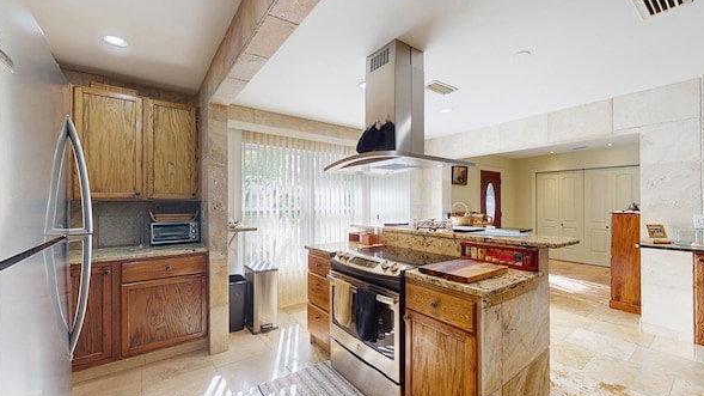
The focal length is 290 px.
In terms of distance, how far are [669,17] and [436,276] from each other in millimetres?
2158

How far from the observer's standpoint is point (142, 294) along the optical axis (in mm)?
2421

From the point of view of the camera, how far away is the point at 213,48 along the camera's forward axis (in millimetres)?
2256

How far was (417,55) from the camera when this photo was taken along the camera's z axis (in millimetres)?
2222

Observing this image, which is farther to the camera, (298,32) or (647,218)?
(647,218)

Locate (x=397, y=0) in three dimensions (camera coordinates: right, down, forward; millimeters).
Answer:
(258, -1115, 1677)

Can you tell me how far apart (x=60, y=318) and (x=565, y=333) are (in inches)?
155

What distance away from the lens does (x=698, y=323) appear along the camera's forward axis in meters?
2.44

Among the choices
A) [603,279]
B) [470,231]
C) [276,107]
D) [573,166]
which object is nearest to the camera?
[470,231]

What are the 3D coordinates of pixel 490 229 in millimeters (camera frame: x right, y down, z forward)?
(1307, 294, 2738)

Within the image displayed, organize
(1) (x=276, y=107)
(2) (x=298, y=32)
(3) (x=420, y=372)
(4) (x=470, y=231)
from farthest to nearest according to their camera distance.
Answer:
1. (1) (x=276, y=107)
2. (4) (x=470, y=231)
3. (2) (x=298, y=32)
4. (3) (x=420, y=372)

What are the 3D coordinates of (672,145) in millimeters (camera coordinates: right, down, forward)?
(3080, -505, 2783)

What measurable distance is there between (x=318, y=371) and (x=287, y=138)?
2.82m

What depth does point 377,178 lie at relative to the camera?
4.96 metres

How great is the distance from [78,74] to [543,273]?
156 inches

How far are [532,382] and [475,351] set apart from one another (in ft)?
2.18

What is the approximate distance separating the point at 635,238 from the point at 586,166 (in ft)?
10.4

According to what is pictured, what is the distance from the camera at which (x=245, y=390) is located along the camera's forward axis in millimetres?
2153

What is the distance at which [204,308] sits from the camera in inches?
106

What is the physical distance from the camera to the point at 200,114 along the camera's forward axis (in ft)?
9.70

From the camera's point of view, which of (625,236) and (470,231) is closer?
(470,231)

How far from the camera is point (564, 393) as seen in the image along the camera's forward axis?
2065 millimetres

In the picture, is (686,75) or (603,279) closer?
(686,75)
